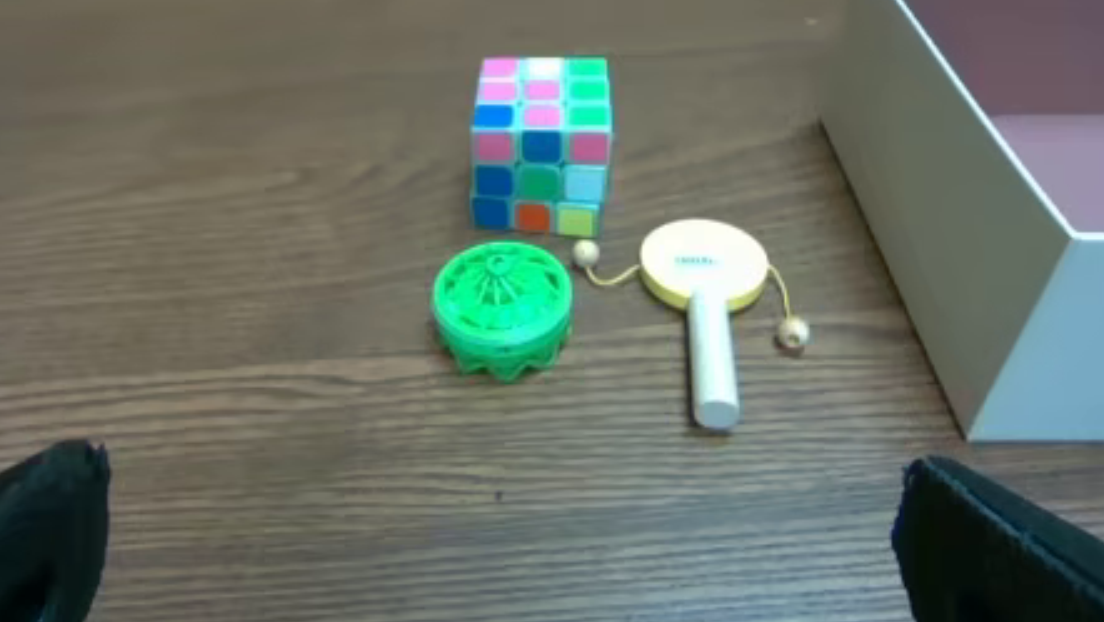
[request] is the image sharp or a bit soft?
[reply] A bit soft
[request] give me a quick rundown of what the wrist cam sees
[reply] A few toys sit on a dark wood-grain surface: a colourful puzzle cube, a green openwork round piece and a pale rattle drum with beads on strings. Part of an open box, light outside and pinkish inside, is at the right. Dark gripper tips show at the lower left and right edges.
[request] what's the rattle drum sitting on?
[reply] It's lying on the dark wood-grain surface.
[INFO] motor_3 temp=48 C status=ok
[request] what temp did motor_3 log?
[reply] 48 C
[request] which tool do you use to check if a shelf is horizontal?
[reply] A spirit level
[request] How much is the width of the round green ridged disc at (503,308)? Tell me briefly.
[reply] The round green ridged disc at (503,308) is approximately 0.050 meters in width.
